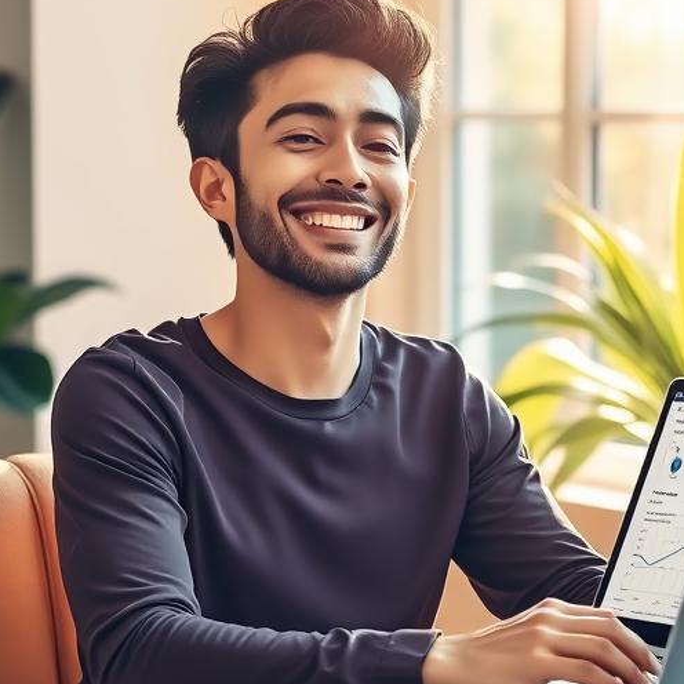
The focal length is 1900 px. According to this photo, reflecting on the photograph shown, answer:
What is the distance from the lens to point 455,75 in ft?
11.9

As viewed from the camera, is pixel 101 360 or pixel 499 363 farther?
pixel 499 363

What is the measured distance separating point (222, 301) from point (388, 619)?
1.89 metres

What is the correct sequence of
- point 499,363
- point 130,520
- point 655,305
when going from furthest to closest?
point 499,363, point 655,305, point 130,520

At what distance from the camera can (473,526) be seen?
1923mm

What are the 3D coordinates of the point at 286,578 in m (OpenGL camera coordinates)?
(-0.05, -0.22, -1.74)

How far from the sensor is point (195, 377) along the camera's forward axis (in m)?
1.78

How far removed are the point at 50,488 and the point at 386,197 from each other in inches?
17.9

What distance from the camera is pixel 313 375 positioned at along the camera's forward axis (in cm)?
184

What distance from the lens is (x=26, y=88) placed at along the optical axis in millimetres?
3595

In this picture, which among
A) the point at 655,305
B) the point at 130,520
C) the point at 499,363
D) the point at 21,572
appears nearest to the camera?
the point at 130,520

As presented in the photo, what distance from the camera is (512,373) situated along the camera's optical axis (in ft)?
9.38

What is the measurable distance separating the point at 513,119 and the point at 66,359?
3.06ft

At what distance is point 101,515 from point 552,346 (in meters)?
1.41

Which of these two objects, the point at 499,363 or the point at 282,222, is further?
the point at 499,363

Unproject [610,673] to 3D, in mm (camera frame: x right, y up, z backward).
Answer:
(198, -245, -1389)

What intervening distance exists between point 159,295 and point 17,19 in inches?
22.9

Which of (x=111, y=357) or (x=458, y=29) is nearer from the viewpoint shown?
(x=111, y=357)

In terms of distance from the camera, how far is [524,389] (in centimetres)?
277

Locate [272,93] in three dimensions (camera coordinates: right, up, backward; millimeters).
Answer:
(-67, 240, -1843)

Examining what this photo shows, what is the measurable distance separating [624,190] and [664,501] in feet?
5.64

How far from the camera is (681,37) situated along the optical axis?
317 centimetres

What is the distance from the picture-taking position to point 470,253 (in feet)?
11.9
